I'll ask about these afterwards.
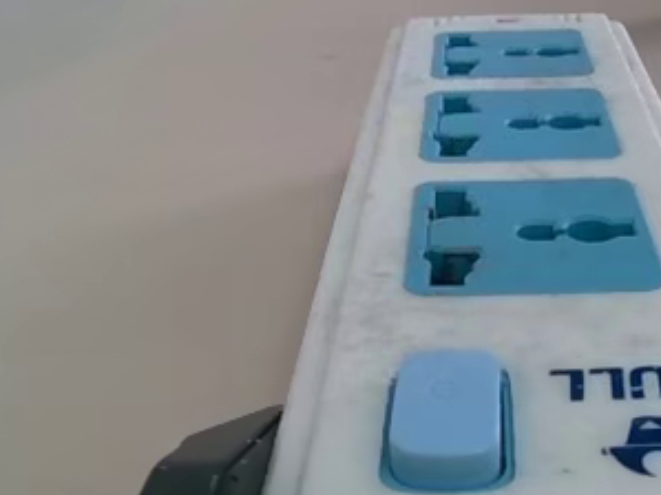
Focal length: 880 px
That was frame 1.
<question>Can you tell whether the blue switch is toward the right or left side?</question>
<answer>Right</answer>
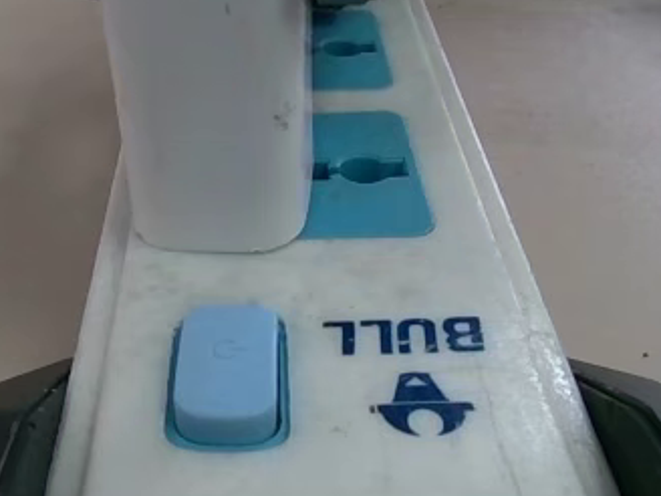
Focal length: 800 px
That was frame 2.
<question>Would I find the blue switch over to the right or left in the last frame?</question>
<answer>Left</answer>
